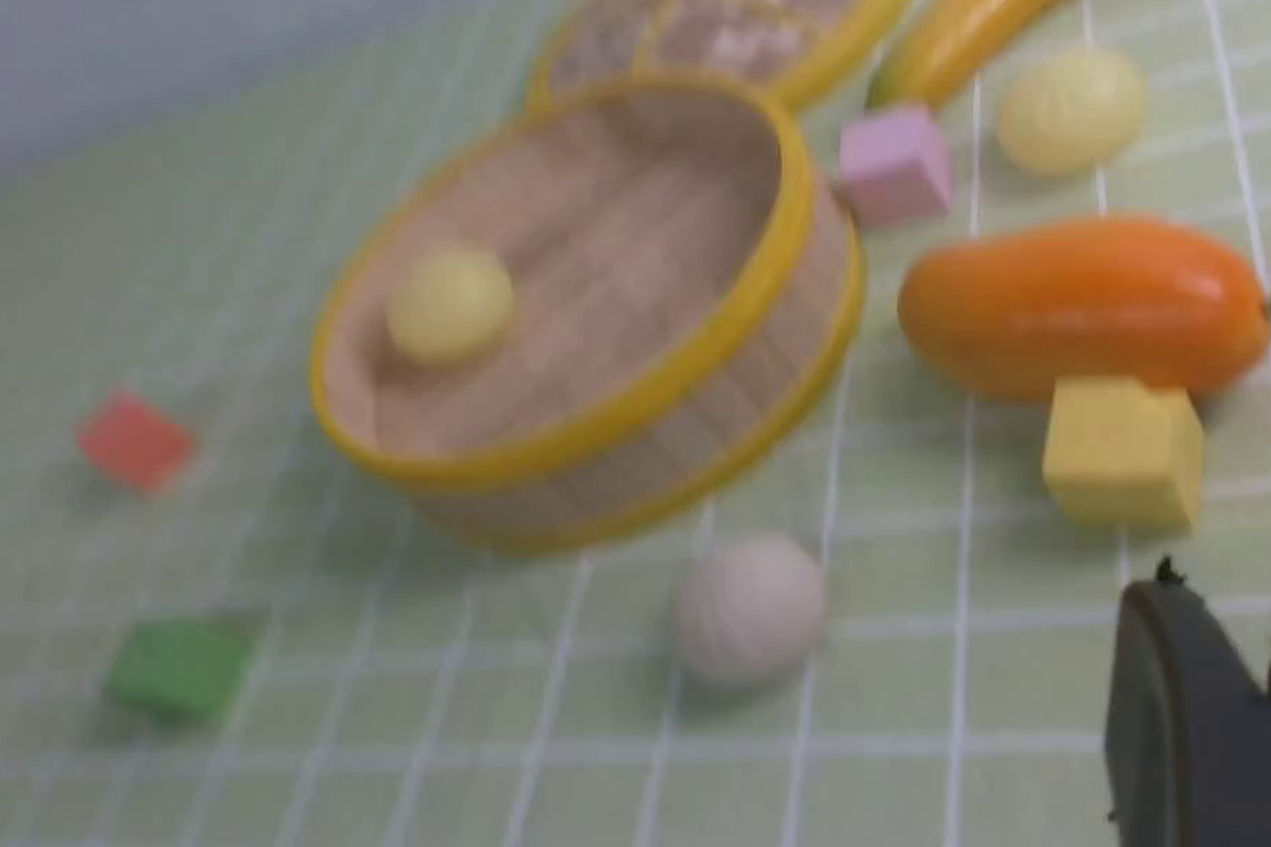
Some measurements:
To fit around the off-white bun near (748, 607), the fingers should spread 1.9 in.
